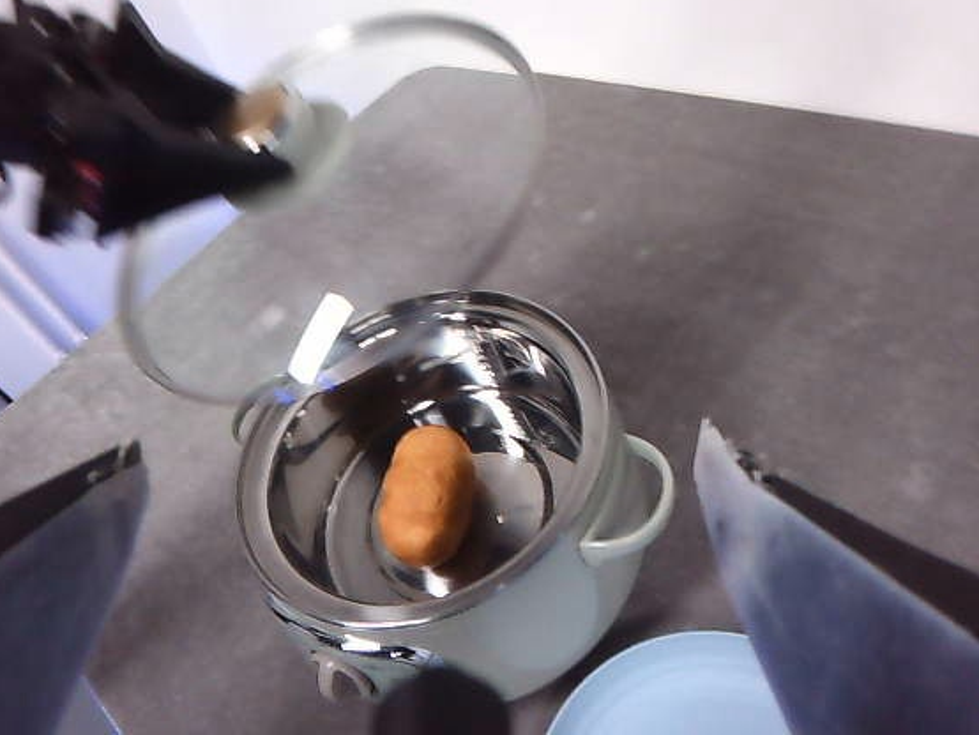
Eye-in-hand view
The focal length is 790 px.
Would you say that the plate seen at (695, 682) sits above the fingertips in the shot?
no
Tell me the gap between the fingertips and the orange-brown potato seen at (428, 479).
0.369 metres
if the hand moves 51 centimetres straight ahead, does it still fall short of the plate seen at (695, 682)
no
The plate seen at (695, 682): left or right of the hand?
right
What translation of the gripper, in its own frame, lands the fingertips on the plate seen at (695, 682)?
right: 0.151 metres / down: 0.289 metres / forward: 0.230 metres
